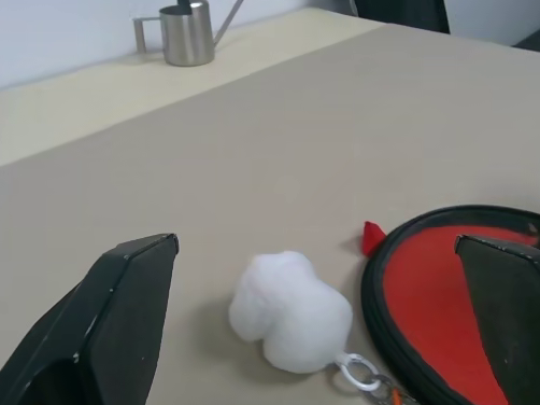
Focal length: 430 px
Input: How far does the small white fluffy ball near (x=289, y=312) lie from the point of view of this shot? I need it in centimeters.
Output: From where the picture was taken, the small white fluffy ball near (x=289, y=312) is about 21.0 cm away.
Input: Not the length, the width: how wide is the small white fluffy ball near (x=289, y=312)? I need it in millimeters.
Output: From the image, the width of the small white fluffy ball near (x=289, y=312) is estimated at 44 mm.
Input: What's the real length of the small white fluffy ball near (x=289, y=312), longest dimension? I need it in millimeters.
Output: The length of the small white fluffy ball near (x=289, y=312) is about 64 mm.
